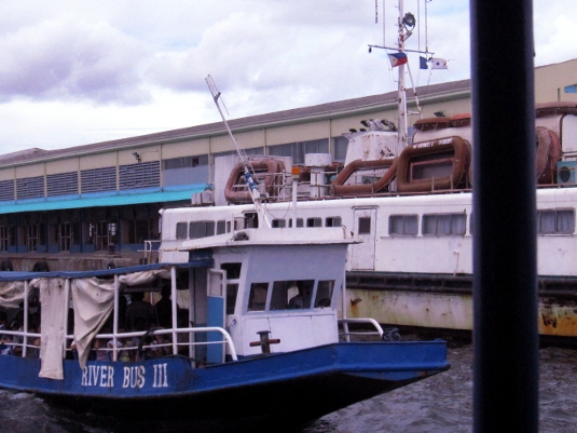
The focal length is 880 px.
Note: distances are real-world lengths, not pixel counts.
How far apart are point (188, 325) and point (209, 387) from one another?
8.23 ft

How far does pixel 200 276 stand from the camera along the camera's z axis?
14.7 m

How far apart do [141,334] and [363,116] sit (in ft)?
91.8

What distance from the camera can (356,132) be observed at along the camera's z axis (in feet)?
103

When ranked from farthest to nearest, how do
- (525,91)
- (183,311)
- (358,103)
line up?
(358,103), (183,311), (525,91)

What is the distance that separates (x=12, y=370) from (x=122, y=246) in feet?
123

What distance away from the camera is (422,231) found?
2426cm

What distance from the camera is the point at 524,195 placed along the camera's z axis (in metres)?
1.84

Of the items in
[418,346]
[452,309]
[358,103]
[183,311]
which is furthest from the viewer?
[358,103]

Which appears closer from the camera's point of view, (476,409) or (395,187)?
(476,409)

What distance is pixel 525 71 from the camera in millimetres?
1851

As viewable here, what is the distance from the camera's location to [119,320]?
614 inches

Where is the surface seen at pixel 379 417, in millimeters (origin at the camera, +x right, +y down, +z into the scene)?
(1541, 3419, 15206)

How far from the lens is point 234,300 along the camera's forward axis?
14.2 m

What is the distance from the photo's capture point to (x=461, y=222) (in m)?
23.3

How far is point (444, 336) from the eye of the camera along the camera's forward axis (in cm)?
2310

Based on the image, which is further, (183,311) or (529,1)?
(183,311)

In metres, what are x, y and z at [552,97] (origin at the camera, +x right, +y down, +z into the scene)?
(10.37, -4.66, 35.01)

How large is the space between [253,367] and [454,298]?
441 inches

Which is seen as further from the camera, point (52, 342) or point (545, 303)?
point (545, 303)

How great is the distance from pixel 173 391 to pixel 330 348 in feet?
8.72

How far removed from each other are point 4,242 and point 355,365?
5664cm

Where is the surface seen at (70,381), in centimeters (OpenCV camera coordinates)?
(-371, 281, 1501)
